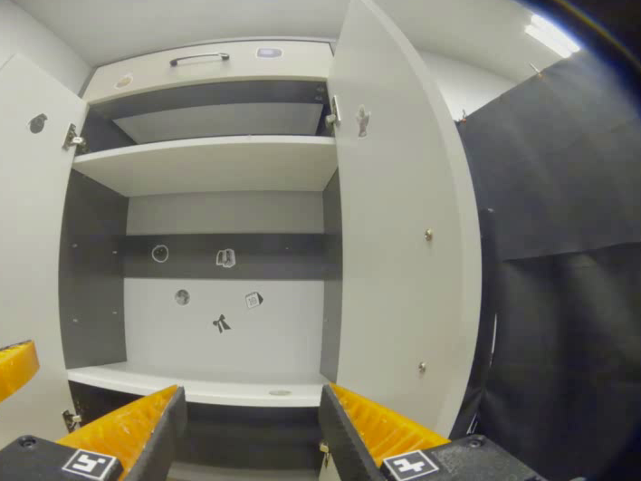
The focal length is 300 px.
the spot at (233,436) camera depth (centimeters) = 49.2
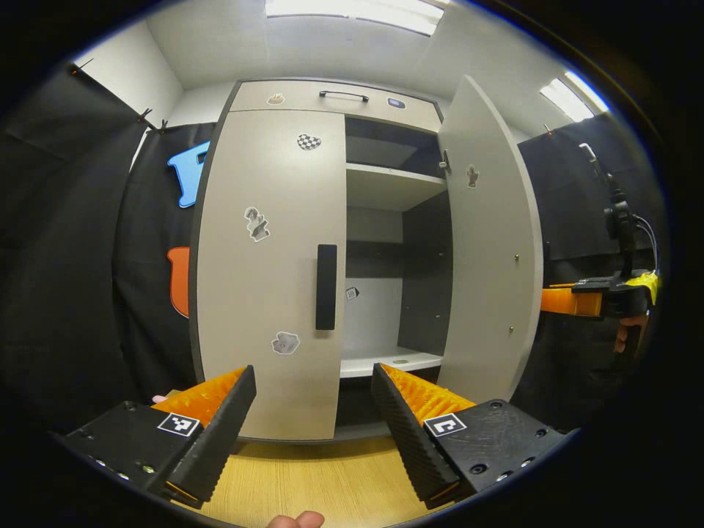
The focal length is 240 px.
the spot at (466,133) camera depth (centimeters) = 35.7
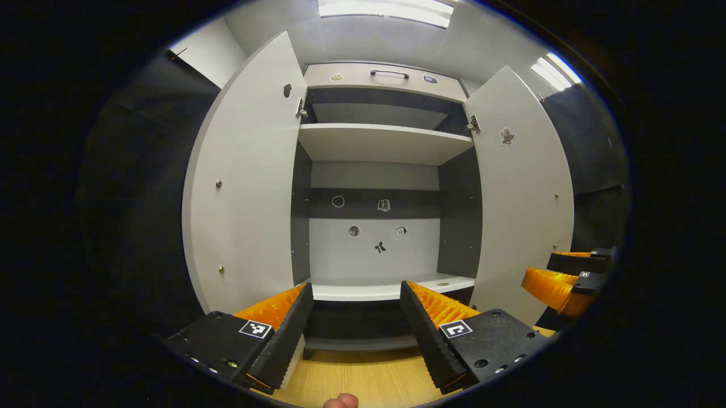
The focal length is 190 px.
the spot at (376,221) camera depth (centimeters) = 62.7
